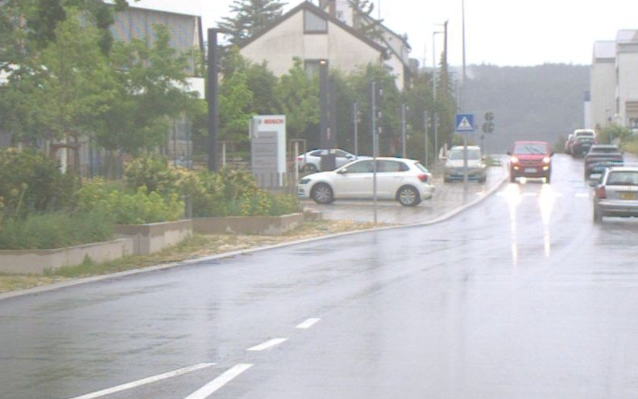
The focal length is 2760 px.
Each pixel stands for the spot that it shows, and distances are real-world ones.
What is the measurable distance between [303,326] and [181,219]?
73.8 ft

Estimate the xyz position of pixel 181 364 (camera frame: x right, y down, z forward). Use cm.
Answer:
(-98, 117, 1962)

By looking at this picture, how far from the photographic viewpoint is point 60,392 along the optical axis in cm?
1710

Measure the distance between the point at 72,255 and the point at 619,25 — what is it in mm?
23856

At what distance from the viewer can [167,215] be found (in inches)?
1772

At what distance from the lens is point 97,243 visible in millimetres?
36995

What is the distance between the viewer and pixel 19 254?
35497mm

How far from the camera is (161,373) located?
19.1 metres

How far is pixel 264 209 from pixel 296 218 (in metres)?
0.65

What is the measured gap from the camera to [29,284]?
30248 millimetres

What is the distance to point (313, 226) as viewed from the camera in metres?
52.6

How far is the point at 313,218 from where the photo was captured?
185 feet

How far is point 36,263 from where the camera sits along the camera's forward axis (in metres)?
34.7

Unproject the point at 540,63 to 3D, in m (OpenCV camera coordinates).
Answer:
(0.96, -0.59, 12.05)

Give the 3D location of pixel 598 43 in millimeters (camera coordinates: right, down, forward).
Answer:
(1211, -670, 12103)
